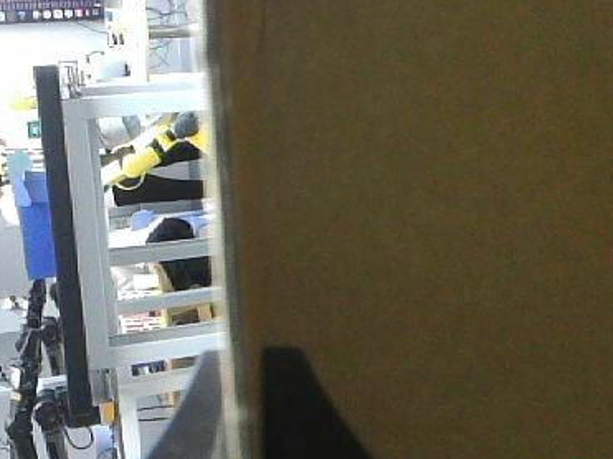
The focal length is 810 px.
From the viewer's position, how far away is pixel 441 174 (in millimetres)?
139

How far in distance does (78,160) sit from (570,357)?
4.439ft

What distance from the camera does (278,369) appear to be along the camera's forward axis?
0.108m

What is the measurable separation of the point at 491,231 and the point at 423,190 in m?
0.015

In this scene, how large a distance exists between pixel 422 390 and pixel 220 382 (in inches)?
2.22

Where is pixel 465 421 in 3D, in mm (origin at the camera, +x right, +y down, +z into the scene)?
(29, 35, 154)

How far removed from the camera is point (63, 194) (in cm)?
143.2

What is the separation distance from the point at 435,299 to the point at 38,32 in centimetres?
463.0

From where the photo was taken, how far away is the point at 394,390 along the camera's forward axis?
0.149 m

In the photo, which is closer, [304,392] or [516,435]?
[304,392]

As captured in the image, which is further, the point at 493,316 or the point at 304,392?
the point at 493,316

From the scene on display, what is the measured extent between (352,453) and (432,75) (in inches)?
2.70

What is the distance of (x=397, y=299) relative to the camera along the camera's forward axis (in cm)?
14.3

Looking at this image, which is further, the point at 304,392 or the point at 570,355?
the point at 570,355

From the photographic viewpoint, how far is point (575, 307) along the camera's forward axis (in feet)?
0.501

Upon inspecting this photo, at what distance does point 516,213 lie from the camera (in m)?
0.144

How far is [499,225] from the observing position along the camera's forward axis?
14.4 cm

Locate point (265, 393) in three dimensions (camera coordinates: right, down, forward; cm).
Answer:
(-0.5, 2.0, 10.2)

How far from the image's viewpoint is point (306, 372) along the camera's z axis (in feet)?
0.355

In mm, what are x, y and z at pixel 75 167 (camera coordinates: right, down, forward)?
(-410, -110, 1422)
